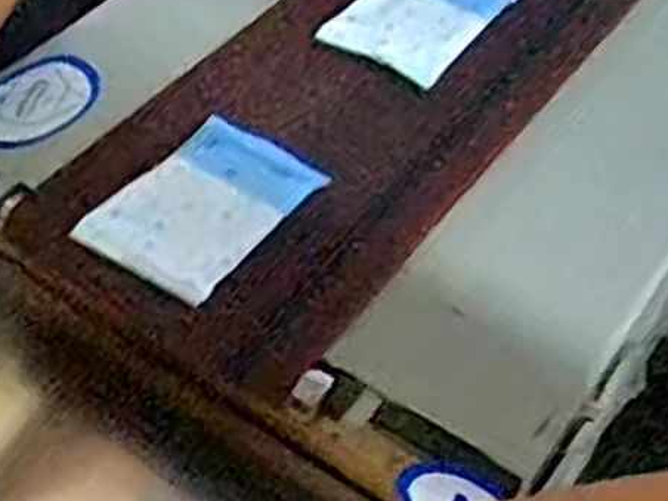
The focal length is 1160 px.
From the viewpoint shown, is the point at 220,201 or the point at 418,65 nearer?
the point at 220,201

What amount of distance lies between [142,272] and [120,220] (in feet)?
0.11

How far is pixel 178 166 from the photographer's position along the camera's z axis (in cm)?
67.6

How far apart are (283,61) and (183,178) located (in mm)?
179

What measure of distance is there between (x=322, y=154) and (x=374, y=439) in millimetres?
341

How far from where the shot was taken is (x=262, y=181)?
0.68 meters

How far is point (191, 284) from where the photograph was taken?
61.8 cm

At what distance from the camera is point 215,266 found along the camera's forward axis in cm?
61.7

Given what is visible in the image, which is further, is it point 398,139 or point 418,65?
point 398,139

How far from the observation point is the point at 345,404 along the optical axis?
2.003 ft

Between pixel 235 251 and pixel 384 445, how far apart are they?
13.1 cm

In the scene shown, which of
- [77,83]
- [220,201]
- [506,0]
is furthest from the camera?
[506,0]

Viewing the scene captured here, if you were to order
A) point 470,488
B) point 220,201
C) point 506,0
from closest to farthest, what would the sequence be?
point 470,488, point 220,201, point 506,0

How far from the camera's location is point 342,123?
0.86 meters

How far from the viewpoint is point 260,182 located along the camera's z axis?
68.1 centimetres

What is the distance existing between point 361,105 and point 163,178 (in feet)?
0.69

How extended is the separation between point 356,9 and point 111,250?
0.902 feet

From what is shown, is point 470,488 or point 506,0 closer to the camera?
point 470,488

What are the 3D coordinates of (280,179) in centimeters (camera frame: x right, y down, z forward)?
(-3.2, -4.2, 68.7)

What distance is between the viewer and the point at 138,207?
0.64 meters

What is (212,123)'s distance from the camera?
0.71 meters

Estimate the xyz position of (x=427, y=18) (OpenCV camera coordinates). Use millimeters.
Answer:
(63, -157, 794)

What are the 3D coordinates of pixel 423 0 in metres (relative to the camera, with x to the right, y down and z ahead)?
(0.061, -0.171, 0.807)
